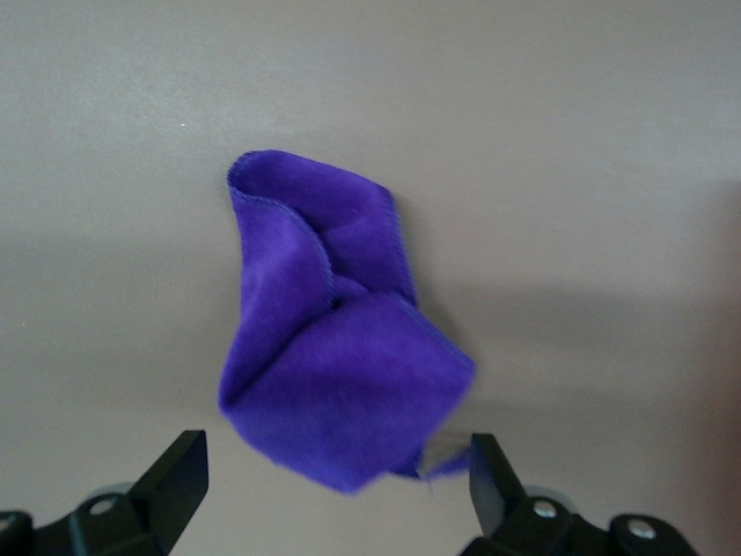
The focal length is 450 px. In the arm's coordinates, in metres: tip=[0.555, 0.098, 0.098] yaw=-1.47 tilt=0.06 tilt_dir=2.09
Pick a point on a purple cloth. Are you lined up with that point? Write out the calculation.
Purple cloth: pixel (340, 379)
Spot straight below the gripper: (356, 384)
Offset right in the picture ≈ -0.008 m
Offset up in the picture ≈ 0.004 m
Picture right, in the arm's axes = (cos(yaw), sin(yaw)) = (cos(-1.47), sin(-1.47)) = (0.101, -0.995)
Picture up, in the arm's axes = (-sin(yaw), cos(yaw)) = (0.995, 0.101)
Move = offset right × picture right + offset up × picture up = -0.008 × (0.101, -0.995) + 0.004 × (0.995, 0.101) = (0.003, 0.008) m
Target = tip + move = (0.555, 0.098) + (0.003, 0.008) = (0.558, 0.106) m
Length of the move = √(0.003² + 0.008²) = 0.009 m
Lined up (within 0.02 m)? 0.009 < 0.02, so yes
